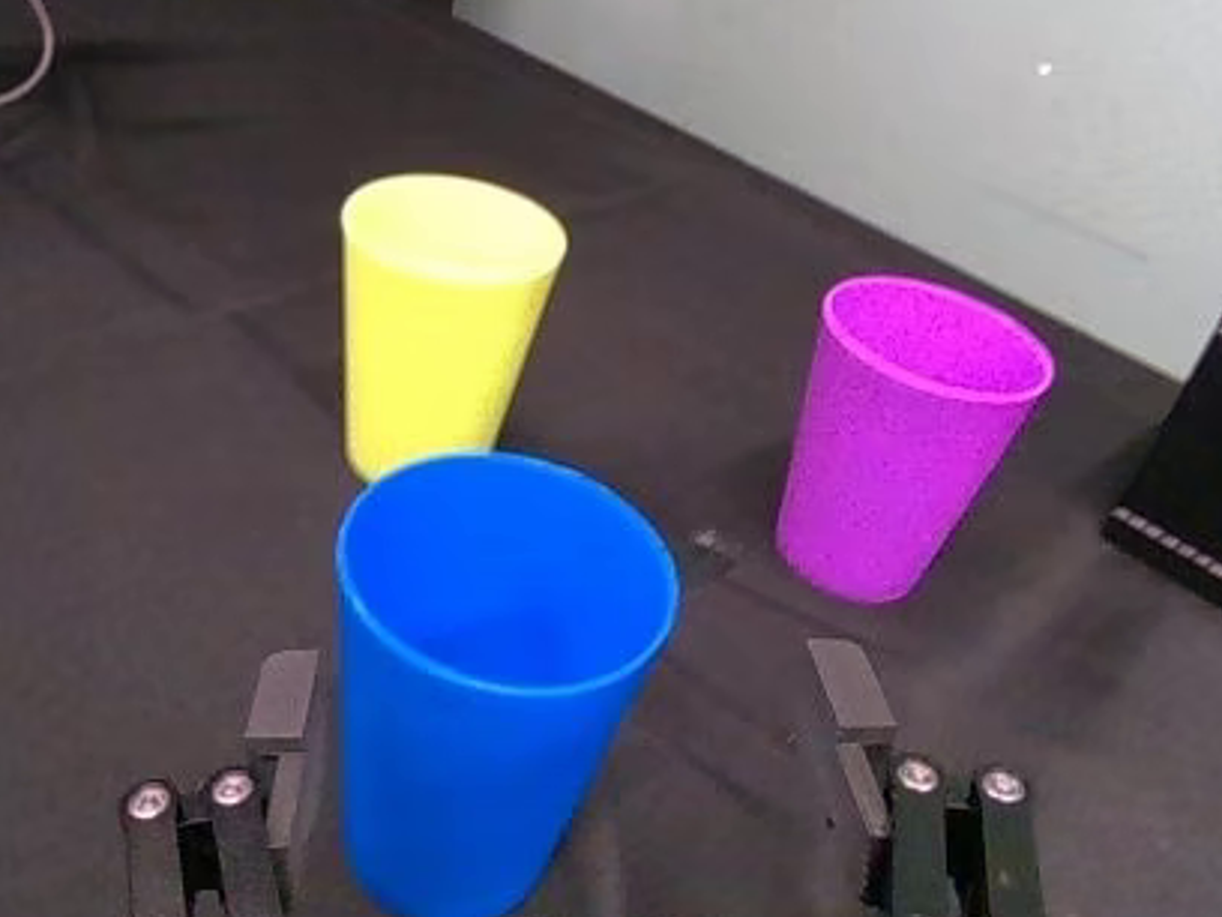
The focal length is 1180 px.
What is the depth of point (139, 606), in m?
0.302
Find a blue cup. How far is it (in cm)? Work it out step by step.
Location: (507, 588)
Opposite edges: (504, 456), (517, 902)
Size in pixels = √((517 - 504)² + (902 - 456)²) = 446 px
Actual size ≈ 9.2 cm
Depth = focal length · actual size / size in pixels = 1180 · 9.2 / 446 = 24.3 cm
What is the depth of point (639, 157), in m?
0.627
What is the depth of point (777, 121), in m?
0.936
